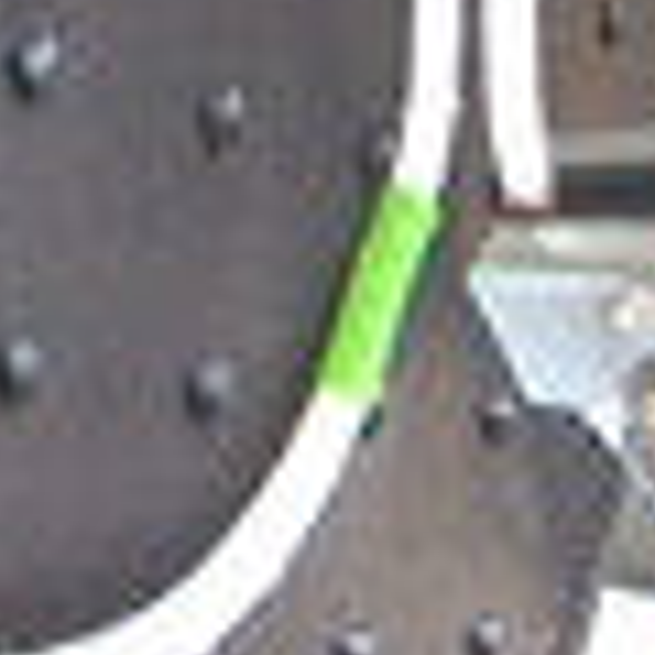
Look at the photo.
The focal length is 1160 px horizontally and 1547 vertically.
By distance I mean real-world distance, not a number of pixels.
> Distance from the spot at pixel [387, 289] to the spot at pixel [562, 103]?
around 2 inches
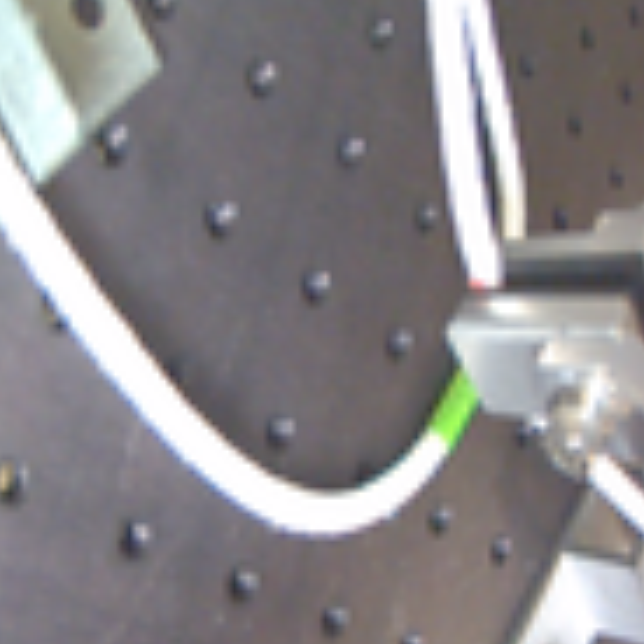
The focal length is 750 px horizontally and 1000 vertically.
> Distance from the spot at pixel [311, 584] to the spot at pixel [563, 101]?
around 5 inches
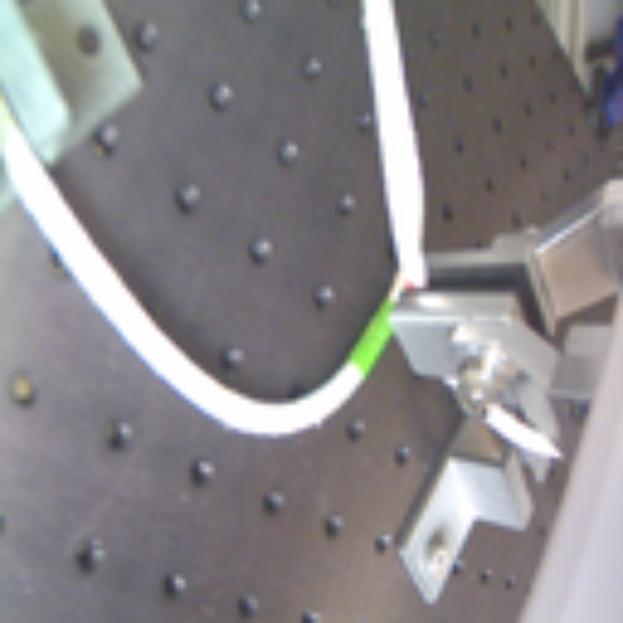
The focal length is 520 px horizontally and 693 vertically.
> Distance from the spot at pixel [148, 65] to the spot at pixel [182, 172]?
around 1 inch
